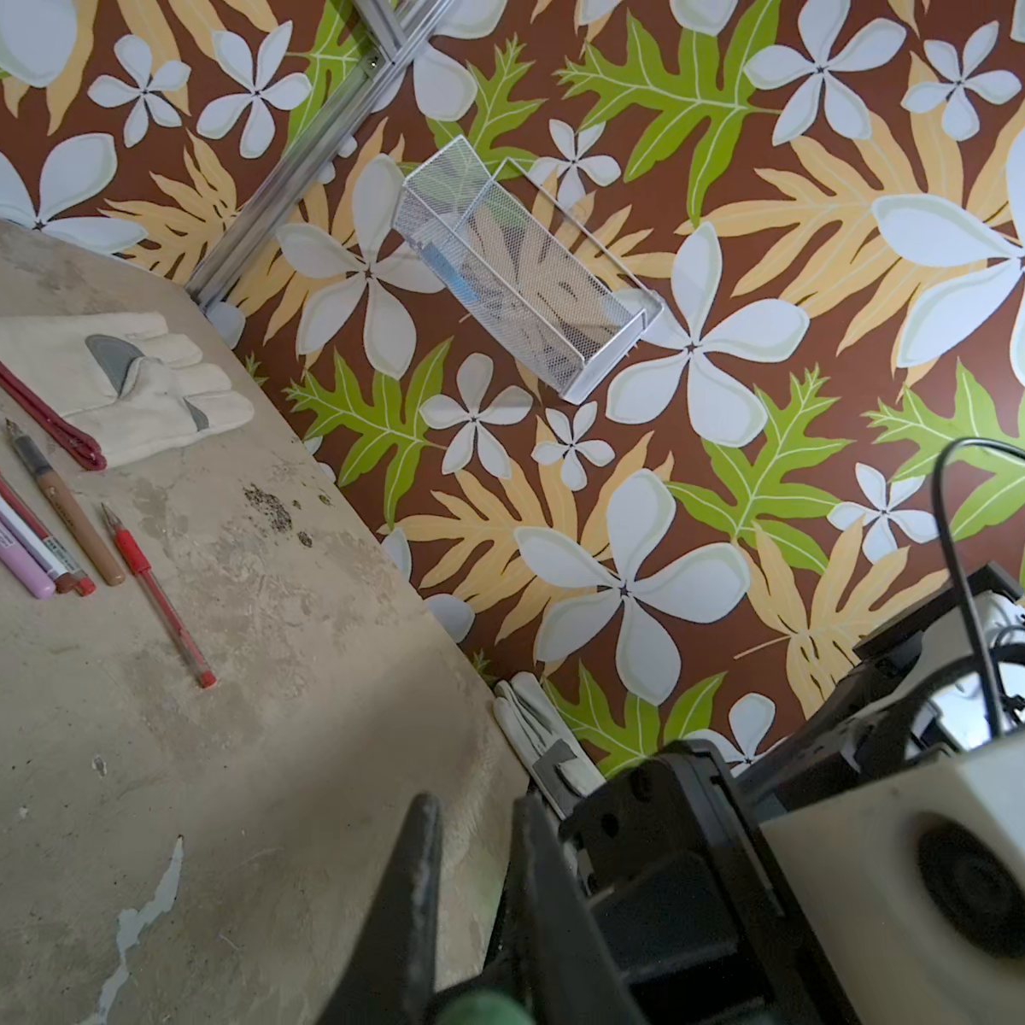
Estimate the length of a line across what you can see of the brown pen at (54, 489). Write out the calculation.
Real span ≈ 12.7 cm
Opposite edges: (7, 419), (118, 583)
Apparent span = √((118 - 7)² + (583 - 419)²) = 198 px
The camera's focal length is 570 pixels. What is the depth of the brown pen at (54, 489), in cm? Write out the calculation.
Distance = focal length · real span / apparent span = 570 · 12.7 / 198 = 36.6 cm
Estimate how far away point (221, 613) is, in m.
0.418
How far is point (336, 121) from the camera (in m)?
0.727
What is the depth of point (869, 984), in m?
0.120
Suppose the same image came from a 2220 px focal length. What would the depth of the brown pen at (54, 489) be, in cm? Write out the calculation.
Distance = focal length · real span / apparent span = 2220 · 12.7 / 198 = 142.4 cm
